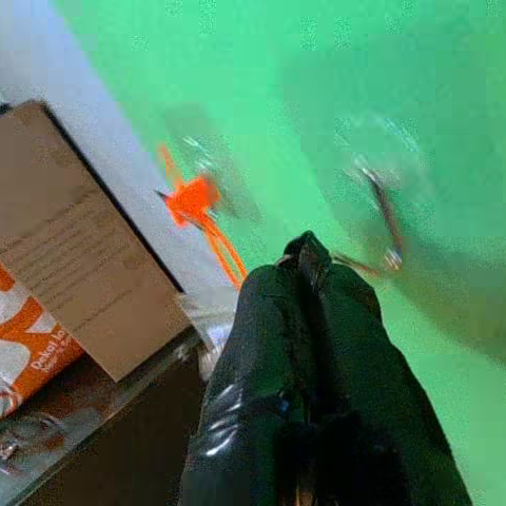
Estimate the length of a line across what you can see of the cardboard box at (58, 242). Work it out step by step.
Physical size ≈ 15.8 cm
Edges: (13, 276), (112, 203)
Size in the image = √((112 - 13)² + (276 - 203)²) = 123 px
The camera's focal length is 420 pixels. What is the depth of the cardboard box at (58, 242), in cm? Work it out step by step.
Depth = focal length · physical size / size in the image = 420 · 15.8 / 123 = 54.0 cm
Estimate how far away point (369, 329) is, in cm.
7.2
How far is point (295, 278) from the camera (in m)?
0.091
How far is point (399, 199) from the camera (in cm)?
9.5
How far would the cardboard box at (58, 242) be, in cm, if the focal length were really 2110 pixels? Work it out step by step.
Depth = focal length · physical size / size in the image = 2110 · 15.8 / 123 = 271.0 cm
